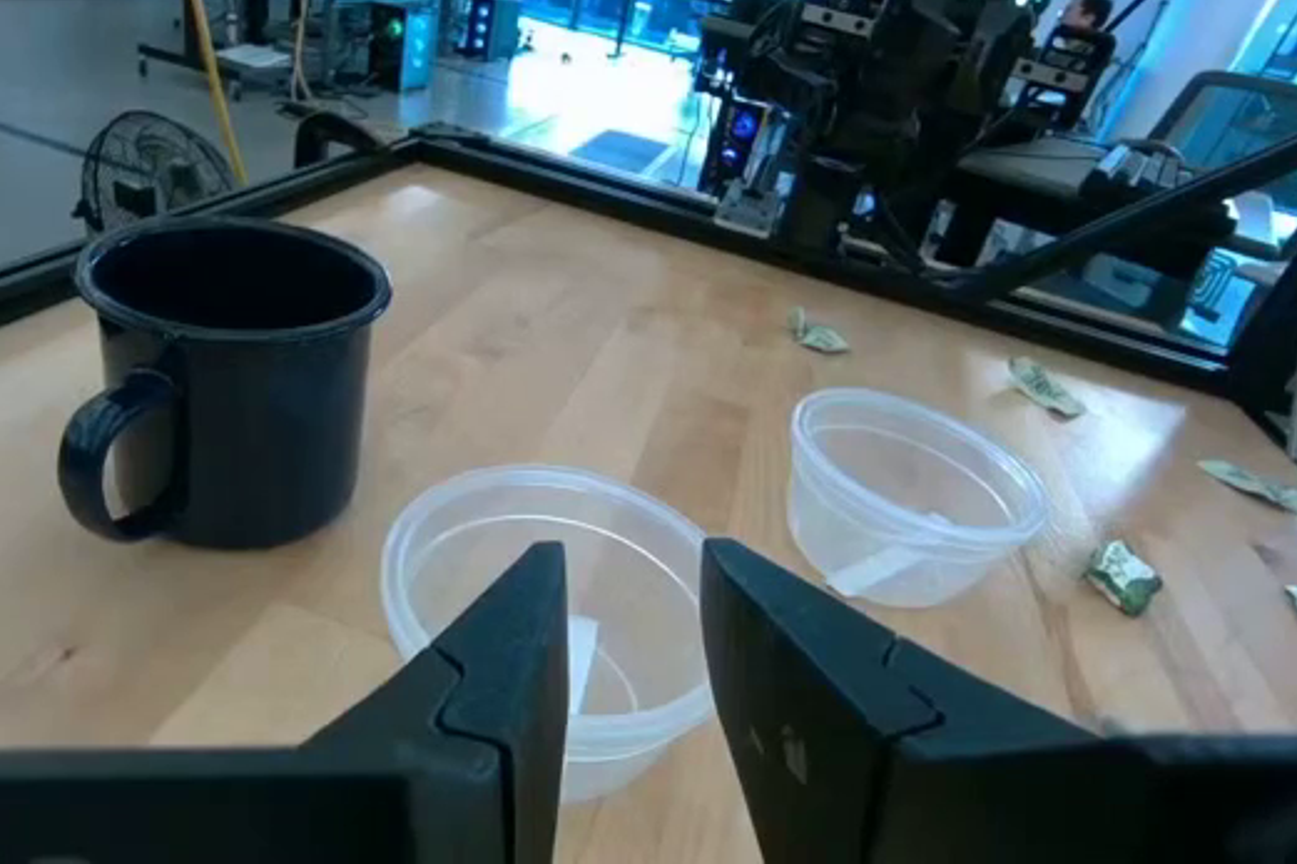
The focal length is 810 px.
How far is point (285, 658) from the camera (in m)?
0.253
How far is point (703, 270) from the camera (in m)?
0.661
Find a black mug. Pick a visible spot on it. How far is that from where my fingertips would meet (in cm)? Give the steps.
Where the fingertips would meet: at (629, 566), depth ≈ 11.0 cm
Black mug: at (240, 302), depth ≈ 32.6 cm
Forward = object depth − fingertip depth = 32.6 − 11.0 = 21.6 cm
Right of the fingertips ≈ -13.7 cm
Down from the fingertips ≈ -6.9 cm
Straight-line distance = √(forward² + right² + down²) = √(21.6² + (-13.7)² + (-6.9)²) = 26.5 cm
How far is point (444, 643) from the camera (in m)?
0.075
